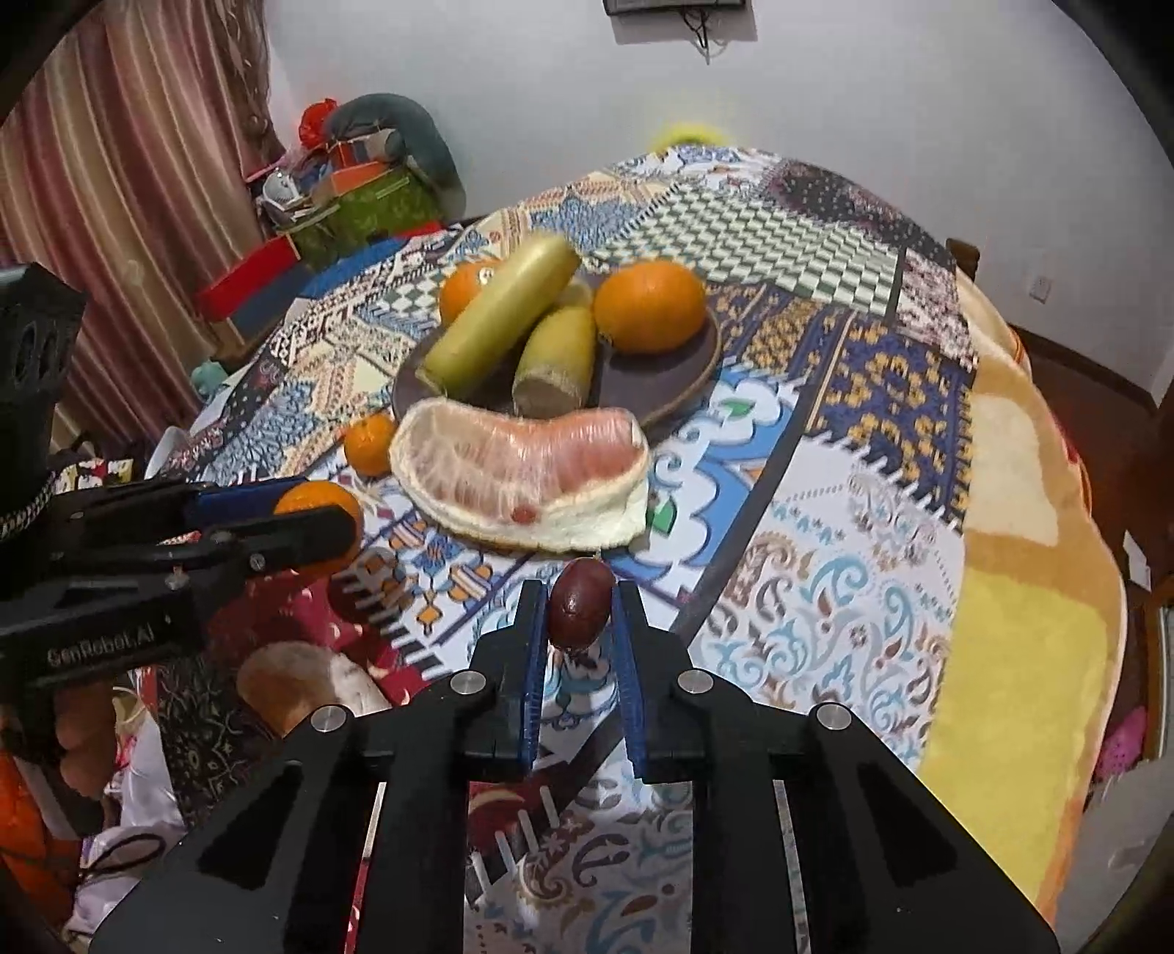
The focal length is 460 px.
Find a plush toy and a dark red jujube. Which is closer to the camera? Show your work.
Plush toy: pixel (422, 131), depth ≈ 117.0 cm
Dark red jujube: pixel (581, 602), depth ≈ 11.8 cm
Comparison: 11.8 < 117.0
Closer to the camera: dark red jujube
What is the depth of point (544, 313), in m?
0.23
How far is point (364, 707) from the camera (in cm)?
11.9
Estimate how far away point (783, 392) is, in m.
0.21
